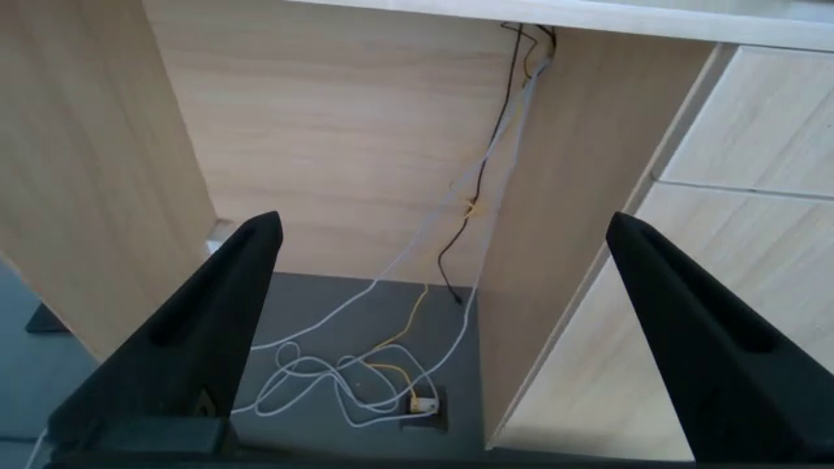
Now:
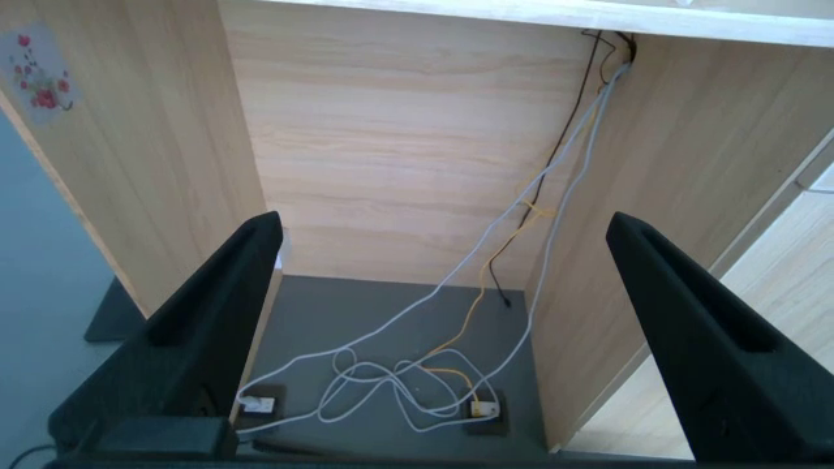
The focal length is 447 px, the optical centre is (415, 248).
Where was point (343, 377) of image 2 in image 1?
[284, 371]
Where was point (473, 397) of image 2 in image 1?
[411, 393]
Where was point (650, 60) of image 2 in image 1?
[571, 54]
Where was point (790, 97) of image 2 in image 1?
[650, 88]
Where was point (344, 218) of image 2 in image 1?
[289, 211]
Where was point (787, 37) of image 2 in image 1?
[584, 22]
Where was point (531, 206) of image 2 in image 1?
[469, 202]
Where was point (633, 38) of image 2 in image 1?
[554, 32]
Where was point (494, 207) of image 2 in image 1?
[437, 203]
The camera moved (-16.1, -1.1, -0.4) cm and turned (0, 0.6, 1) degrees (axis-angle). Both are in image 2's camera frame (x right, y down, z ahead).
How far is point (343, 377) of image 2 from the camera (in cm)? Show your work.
In image 1: (284, 371)
Lens distortion: small
With the camera's turn undone = (284, 371) rotated by (0, -0.6, -1) degrees = (281, 374)
Shift in x = 281 - 343 = -62 px
Pixels from centre = 281 - 415 = -134 px
Depth = (focal length * move right - pixels from centre * move ahead) / shift = (447 * (-16.1) - (-134) * (-0.4)) / (-62) = (-7196.7 - 53.6) / (-62) = -7250.3 / (-62) = 116.9 cm
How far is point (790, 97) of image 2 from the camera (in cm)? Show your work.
In image 1: (650, 88)
Lens distortion: small
With the camera's turn undone = (650, 88) rotated by (0, -0.6, -1) degrees = (641, 85)
Shift in x = 641 - 790 = -149 px
Pixels from centre = 641 - 415 = 226 px
Depth = (focal length * move right - pixels from centre * move ahead) / shift = (447 * (-16.1) - 226 * (-0.4)) / (-149) = (-7196.7 - (-90.4)) / (-149) = -7106.3 / (-149) = 47.7 cm
